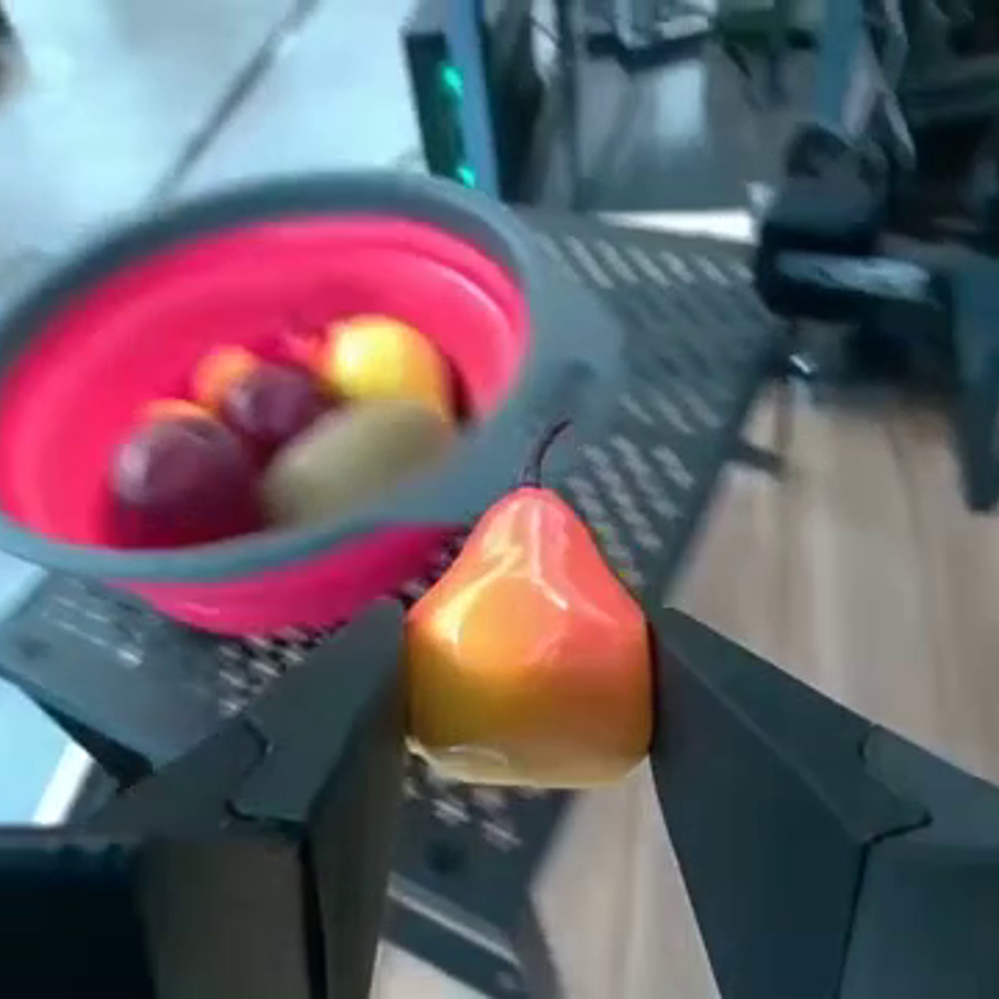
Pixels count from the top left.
Input: Could you estimate how far the orange-yellow pear-shaped fruit is from the camera? Give it in millimetres. A rough figure will do. Answer in JSON.
Output: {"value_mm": 94}
Input: Planning a pinch grasp on the orange-yellow pear-shaped fruit: how wide is it? Give it in millimetres. A rough figure will do. Answer in JSON.
Output: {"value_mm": 27}
